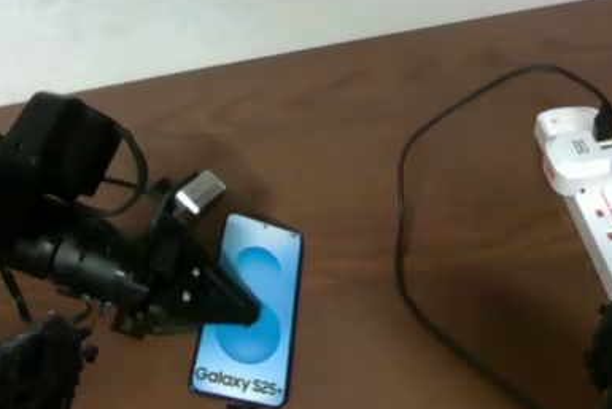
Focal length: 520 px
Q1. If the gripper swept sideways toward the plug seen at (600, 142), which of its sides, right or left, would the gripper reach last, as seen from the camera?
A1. Right.

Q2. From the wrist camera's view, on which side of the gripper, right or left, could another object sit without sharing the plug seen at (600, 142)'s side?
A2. Left.

